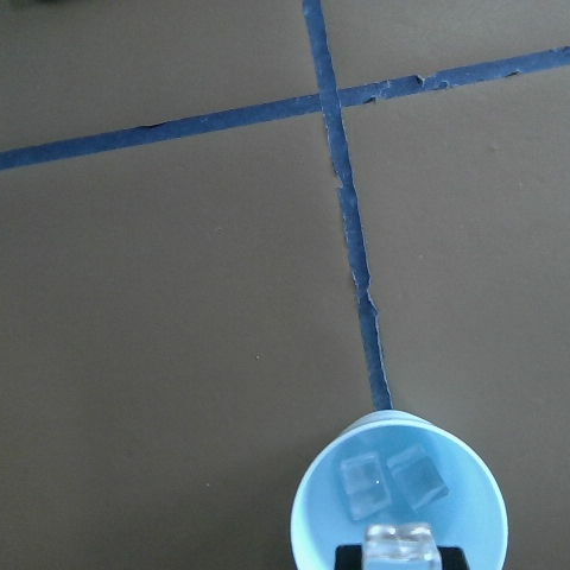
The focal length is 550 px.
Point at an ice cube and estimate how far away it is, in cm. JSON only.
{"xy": [416, 475], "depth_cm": 26.8}
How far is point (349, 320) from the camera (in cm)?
28.5
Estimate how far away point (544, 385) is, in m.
0.280
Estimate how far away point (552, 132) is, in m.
0.287
